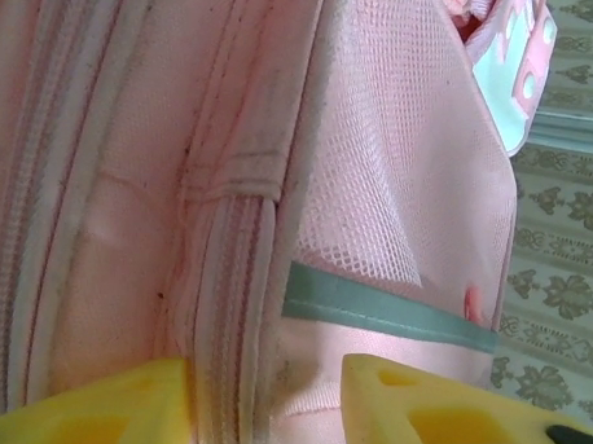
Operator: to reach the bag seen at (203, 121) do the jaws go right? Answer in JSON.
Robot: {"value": false}
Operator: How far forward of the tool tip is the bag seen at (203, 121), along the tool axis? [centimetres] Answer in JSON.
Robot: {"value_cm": 2.2}
